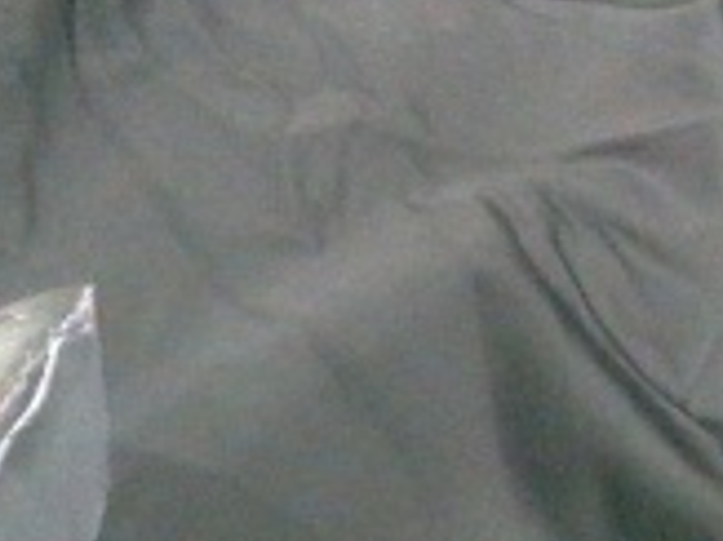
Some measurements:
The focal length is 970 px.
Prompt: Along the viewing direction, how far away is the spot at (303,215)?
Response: 0.159 m.

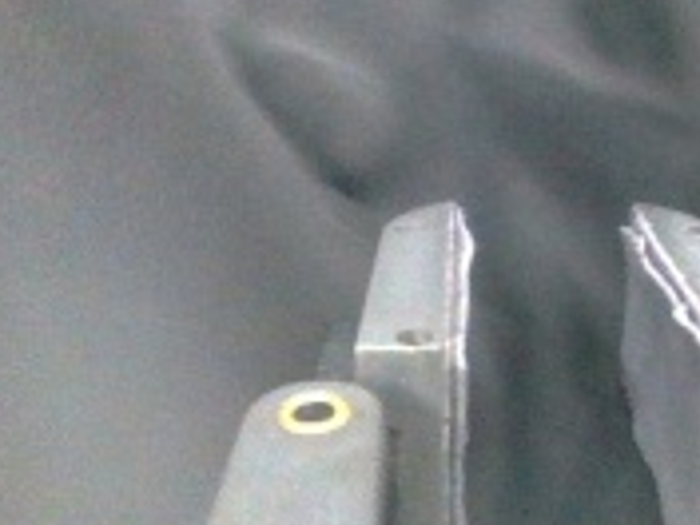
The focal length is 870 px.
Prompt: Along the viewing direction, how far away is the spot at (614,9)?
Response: 0.157 m.

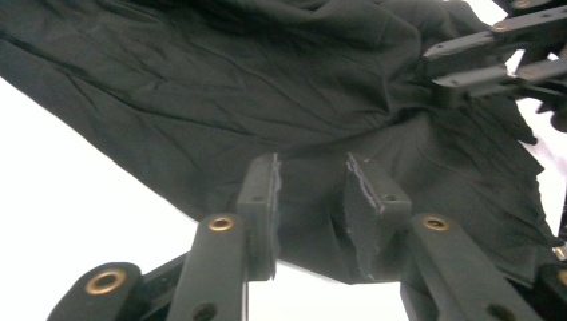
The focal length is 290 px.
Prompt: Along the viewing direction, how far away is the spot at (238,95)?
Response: 0.162 m.

